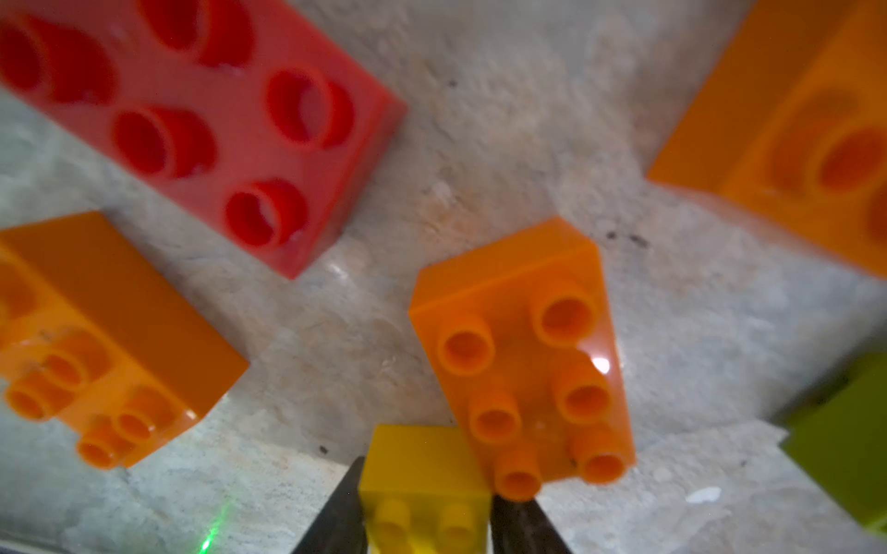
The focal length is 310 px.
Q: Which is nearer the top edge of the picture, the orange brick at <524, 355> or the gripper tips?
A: The orange brick at <524, 355>.
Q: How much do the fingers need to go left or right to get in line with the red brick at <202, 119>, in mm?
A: 32 millimeters to the left.
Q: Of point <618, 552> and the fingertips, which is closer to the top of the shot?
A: The fingertips.
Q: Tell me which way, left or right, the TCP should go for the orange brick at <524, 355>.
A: Right.
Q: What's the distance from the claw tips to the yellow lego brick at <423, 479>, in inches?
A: Approx. 1.0 inches.
